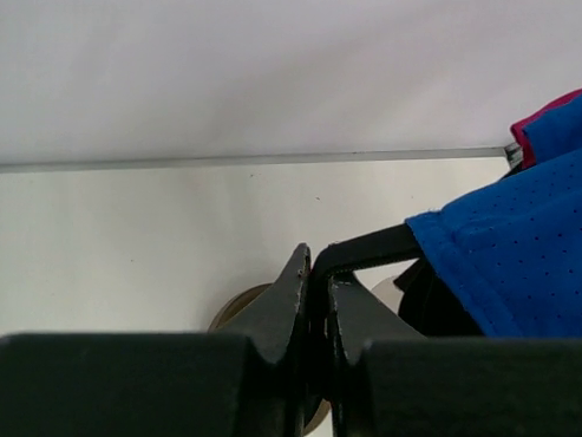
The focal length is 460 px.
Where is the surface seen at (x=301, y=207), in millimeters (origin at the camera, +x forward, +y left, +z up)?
(557, -11, 14)

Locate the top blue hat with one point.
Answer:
(579,265)

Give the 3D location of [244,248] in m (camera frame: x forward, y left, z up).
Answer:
(0.503, 0.051, -0.032)

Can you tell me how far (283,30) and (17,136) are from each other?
0.23 m

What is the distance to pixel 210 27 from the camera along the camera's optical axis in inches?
12.20

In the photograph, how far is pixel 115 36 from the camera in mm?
295

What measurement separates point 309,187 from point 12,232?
313 millimetres

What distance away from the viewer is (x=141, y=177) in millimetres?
472

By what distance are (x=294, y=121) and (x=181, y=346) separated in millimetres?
468

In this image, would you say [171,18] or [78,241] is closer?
[171,18]

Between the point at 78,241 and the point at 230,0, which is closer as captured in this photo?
the point at 230,0

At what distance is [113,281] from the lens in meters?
0.43

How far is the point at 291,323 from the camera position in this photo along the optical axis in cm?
8.6

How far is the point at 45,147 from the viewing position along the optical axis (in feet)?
1.34

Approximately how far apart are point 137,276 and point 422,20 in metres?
0.34

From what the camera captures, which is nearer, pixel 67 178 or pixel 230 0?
pixel 230 0

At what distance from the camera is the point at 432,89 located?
499 mm

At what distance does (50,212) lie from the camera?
1.390 ft
